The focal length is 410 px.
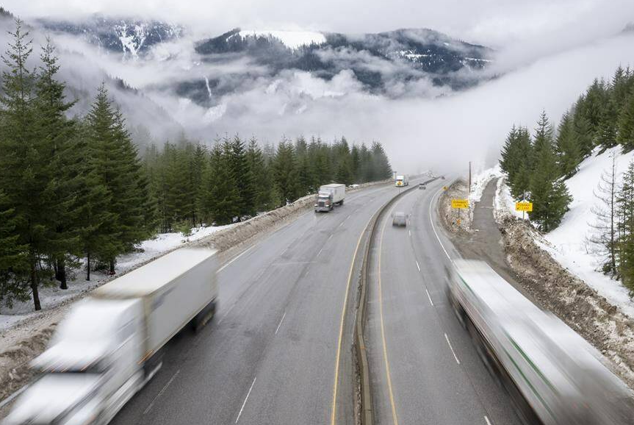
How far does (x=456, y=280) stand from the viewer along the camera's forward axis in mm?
19821

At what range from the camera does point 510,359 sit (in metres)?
12.9

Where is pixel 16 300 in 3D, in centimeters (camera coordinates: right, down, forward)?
(-1777, 519, 2735)

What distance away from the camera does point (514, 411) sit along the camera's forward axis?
43.2ft

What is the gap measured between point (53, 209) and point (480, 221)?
141ft

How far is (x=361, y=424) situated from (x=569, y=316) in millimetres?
15495

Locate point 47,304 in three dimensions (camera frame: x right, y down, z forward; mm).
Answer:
(-16127, 5486, 27462)

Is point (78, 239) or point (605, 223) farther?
point (605, 223)

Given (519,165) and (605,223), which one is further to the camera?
(519,165)

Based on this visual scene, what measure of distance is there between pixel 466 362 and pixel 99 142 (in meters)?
29.8

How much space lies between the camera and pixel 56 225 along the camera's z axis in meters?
27.2

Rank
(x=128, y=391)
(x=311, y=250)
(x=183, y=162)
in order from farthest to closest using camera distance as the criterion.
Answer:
(x=183, y=162), (x=311, y=250), (x=128, y=391)

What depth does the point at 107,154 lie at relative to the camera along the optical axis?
33.4m

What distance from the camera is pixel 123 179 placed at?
34673 mm

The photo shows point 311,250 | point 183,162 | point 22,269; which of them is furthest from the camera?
point 183,162

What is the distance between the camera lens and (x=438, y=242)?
131ft

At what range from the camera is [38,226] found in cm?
2490

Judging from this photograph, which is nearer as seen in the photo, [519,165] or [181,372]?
[181,372]

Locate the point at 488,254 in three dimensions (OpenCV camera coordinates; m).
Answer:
(15.80, 3.79, 35.62)

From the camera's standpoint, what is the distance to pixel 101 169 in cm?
3264

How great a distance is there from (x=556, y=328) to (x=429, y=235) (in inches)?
1206

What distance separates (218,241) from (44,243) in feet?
42.3

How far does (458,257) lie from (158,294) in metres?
25.5
